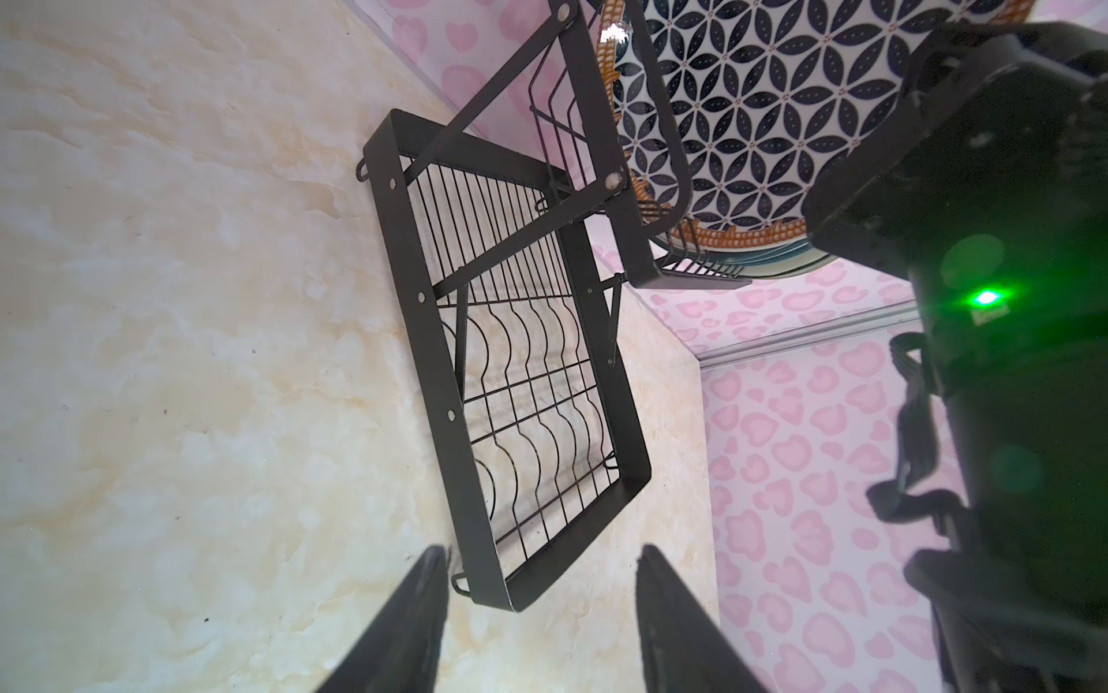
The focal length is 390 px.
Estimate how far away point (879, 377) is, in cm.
74.8
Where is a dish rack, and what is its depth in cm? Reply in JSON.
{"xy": [571, 474], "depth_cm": 49.1}
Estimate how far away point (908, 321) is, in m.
0.747
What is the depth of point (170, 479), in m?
0.230
